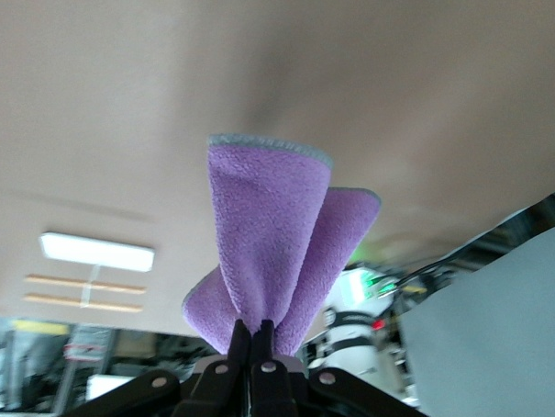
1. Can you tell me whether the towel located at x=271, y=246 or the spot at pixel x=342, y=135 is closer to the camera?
The towel located at x=271, y=246 is nearer.
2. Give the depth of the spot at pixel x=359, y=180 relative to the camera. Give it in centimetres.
67.5 centimetres or so.
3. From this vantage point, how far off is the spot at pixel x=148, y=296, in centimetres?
Looks like 109.1 centimetres.
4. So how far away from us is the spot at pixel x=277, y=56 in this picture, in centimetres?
It's roughly 47.2 centimetres from the lens.
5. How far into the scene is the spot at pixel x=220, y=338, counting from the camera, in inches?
Approximately 6.9 inches.
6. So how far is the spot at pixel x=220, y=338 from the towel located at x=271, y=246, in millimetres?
~55 millimetres
